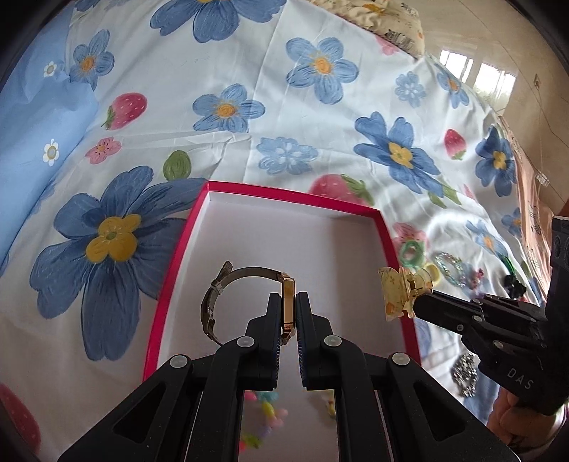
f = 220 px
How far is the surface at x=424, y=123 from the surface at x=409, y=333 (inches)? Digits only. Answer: 23.9
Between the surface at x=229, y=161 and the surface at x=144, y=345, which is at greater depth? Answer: surface at x=229, y=161
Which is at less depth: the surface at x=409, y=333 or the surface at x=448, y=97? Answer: surface at x=409, y=333
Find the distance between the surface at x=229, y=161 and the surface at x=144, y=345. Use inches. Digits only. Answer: 11.5
